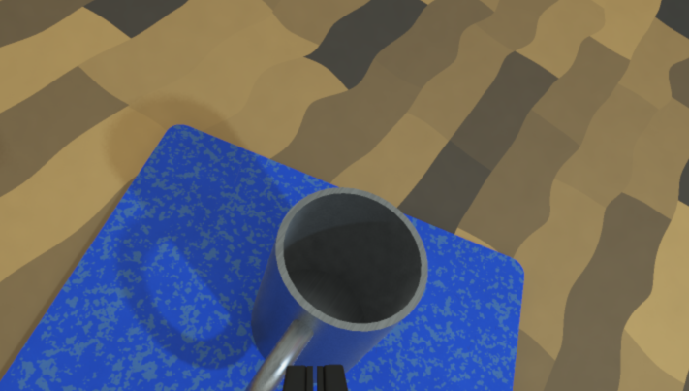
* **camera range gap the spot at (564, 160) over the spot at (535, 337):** 9.0 cm
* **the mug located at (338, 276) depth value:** 30.0 cm
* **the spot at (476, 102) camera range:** 42.2 cm
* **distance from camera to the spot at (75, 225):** 28.4 cm
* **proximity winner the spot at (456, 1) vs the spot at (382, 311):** the spot at (382, 311)
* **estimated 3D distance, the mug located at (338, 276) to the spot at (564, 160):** 21.8 cm
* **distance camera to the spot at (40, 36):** 34.5 cm
